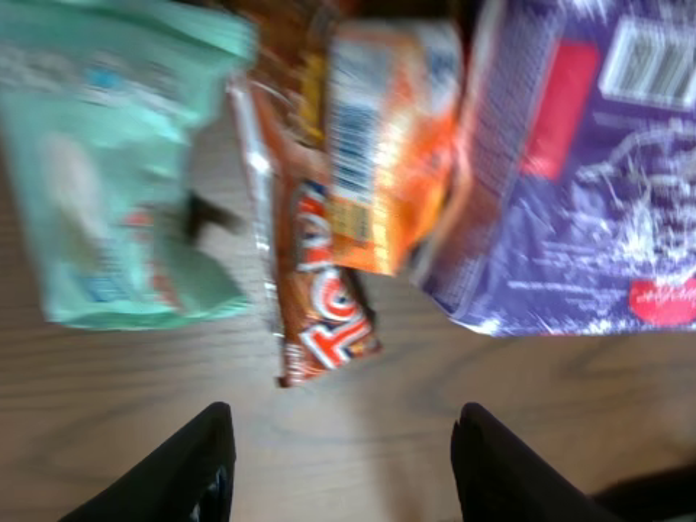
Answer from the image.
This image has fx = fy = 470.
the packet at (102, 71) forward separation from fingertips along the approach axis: 5.7 cm.
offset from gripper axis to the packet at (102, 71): Left by 6.0 cm, then up by 6.3 cm.
